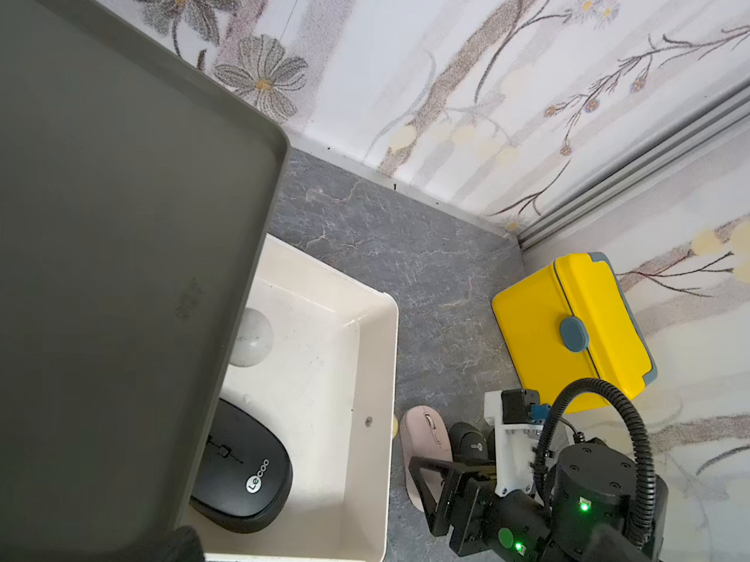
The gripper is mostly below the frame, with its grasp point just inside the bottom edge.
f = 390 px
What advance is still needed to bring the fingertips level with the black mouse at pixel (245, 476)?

11.4 cm

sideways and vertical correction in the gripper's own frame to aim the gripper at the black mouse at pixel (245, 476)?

8.8 cm left, then 10.0 cm down

